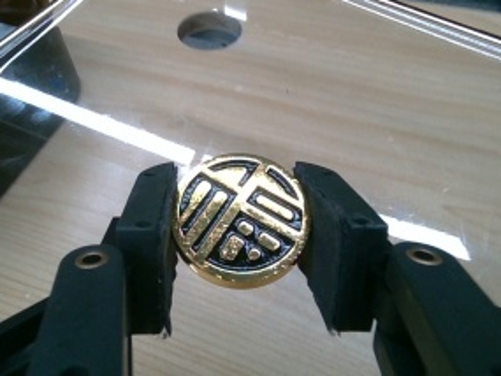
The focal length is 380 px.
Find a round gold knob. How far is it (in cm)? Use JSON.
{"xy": [241, 225], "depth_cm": 8.7}
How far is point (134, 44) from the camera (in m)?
0.29
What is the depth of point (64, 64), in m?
0.24
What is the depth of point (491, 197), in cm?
20.2
